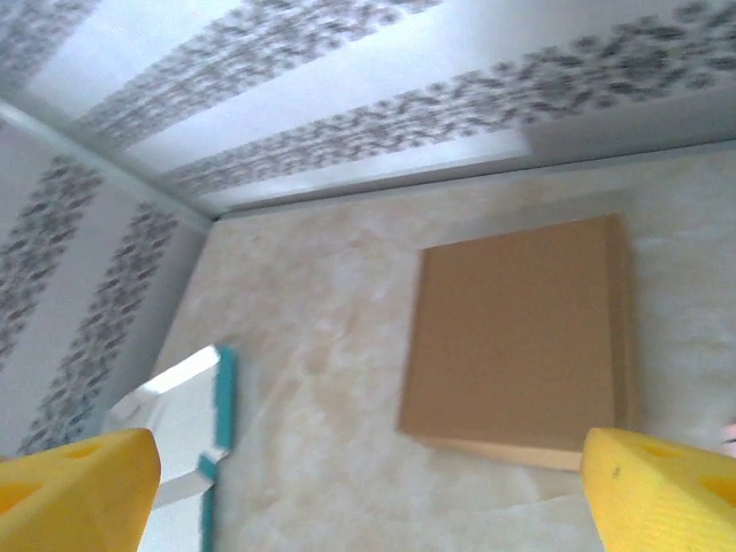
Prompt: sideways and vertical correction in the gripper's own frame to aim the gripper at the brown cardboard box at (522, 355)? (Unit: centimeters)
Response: Right by 10.1 centimeters; down by 10.0 centimeters

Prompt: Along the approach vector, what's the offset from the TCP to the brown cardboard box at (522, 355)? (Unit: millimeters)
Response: 175 millimeters

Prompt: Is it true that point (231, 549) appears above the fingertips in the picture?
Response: No

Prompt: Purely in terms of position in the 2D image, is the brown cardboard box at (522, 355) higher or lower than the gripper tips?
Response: Higher

